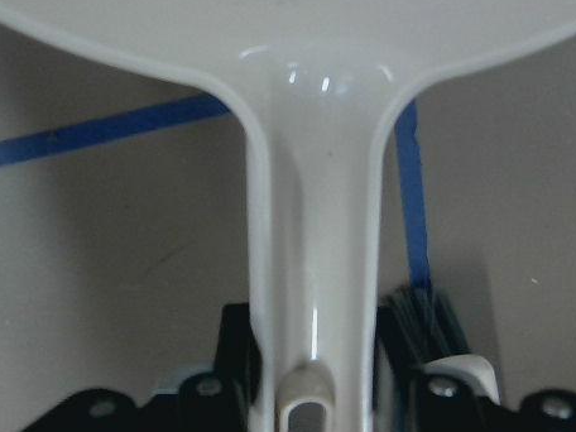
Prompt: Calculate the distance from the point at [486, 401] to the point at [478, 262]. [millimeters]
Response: Estimated: 169 mm.

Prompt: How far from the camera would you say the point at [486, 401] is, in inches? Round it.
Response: That's 4 in.

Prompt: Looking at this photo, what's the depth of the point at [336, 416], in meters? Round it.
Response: About 0.15 m from the camera.

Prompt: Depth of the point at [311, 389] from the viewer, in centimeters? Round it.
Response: About 15 cm.

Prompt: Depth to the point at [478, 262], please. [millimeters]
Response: About 269 mm.

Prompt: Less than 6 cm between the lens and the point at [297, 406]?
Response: No.

